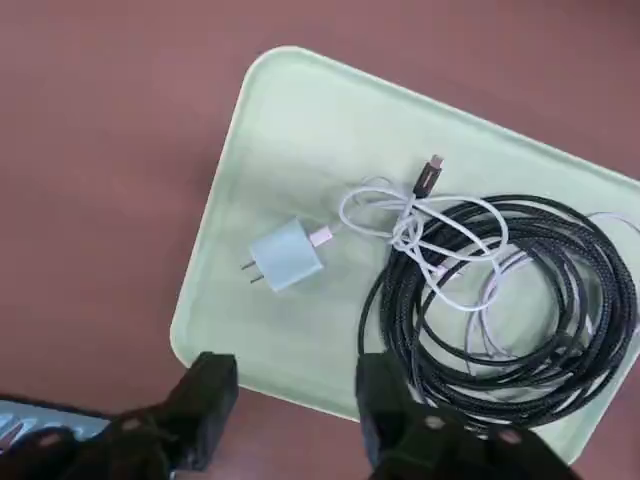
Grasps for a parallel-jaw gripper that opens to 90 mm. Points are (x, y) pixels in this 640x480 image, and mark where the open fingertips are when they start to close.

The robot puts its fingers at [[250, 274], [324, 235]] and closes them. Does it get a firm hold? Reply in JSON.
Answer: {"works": true}

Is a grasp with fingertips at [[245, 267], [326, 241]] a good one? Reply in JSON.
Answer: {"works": true}

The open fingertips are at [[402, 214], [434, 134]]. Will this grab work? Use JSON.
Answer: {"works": false, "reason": "blocked"}

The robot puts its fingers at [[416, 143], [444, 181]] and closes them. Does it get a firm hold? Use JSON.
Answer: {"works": true}

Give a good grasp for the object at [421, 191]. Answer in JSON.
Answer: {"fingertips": [[398, 167], [438, 182]]}

